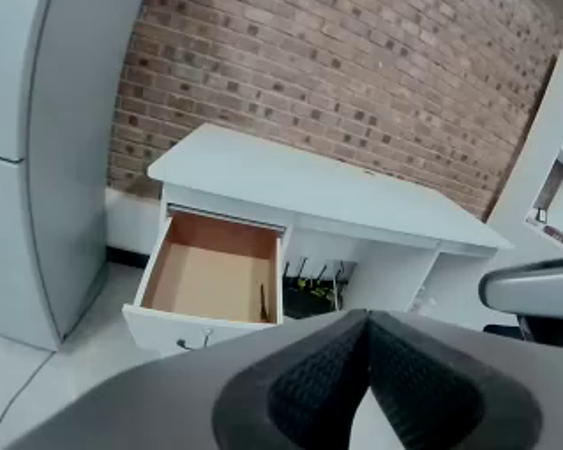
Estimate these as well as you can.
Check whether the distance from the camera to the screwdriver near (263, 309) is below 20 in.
no
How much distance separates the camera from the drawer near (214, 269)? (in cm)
76.0 cm
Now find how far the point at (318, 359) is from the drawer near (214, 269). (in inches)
28.0 in
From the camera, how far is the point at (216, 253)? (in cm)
79.6 cm
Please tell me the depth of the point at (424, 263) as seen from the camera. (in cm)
87.1 cm
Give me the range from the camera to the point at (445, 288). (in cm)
106.2 cm
